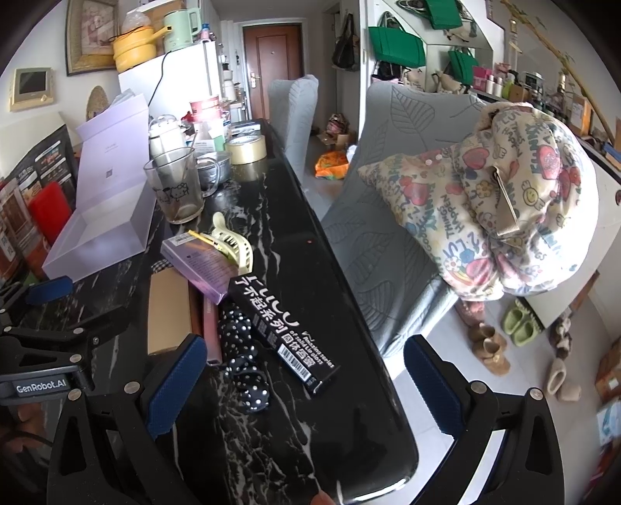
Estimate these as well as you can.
farther of point <366, 83> and point <355, 426>: point <366, 83>
Distance (point <386, 244>, point <355, 426>): 0.316 m
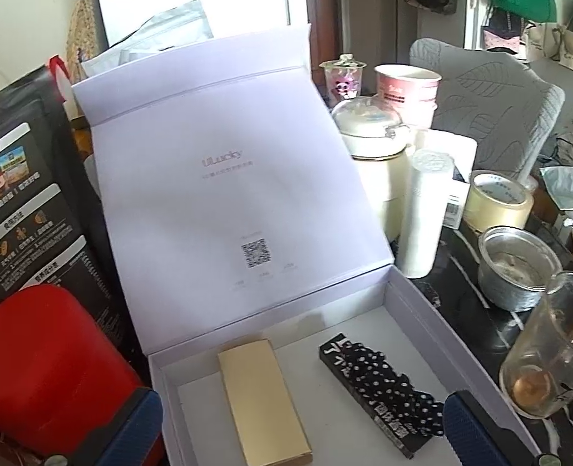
farther of point <496, 246> and point <101, 79>: point <496, 246>
Distance (point <376, 384>, point <496, 246>): 0.227 m
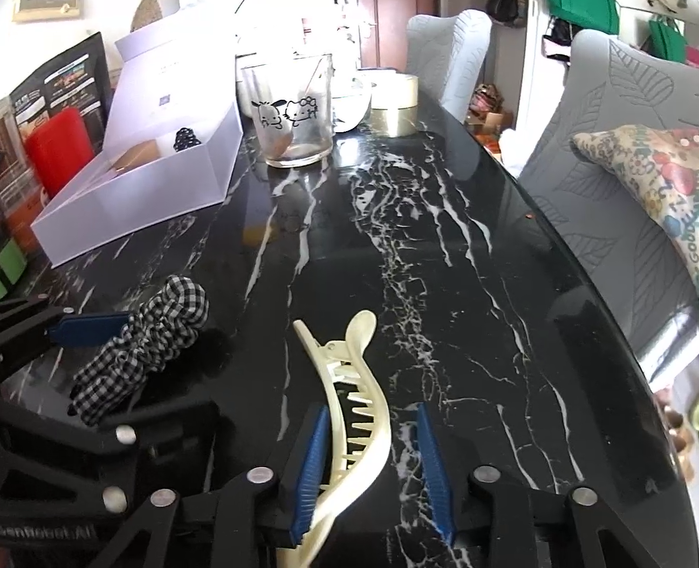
farther of point <292, 264> and point <507, 505>: point <292, 264>
Distance (point <604, 334>, point <513, 380>): 0.070 m
